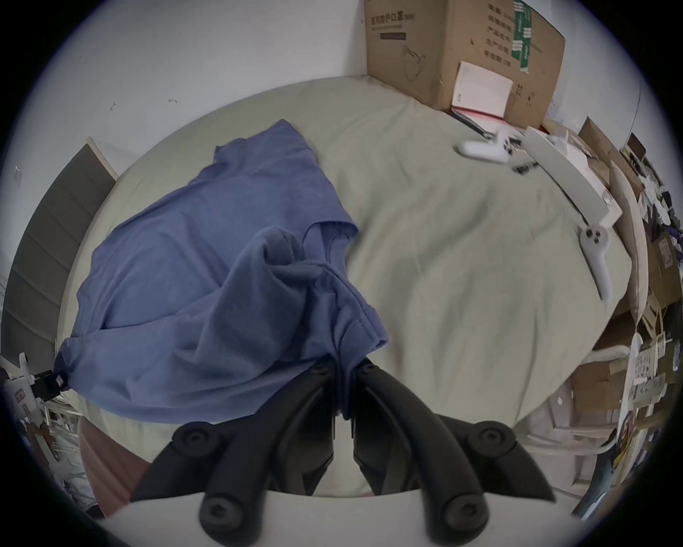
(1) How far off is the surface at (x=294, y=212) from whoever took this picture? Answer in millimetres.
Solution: 200 mm
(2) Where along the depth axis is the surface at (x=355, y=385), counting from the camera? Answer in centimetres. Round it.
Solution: 8 cm
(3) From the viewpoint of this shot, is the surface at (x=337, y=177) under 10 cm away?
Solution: no
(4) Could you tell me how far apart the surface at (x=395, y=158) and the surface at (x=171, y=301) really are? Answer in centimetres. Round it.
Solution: 34 cm
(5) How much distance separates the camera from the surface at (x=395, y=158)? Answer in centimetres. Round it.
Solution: 25 cm
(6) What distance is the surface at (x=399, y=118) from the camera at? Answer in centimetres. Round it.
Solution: 32 cm
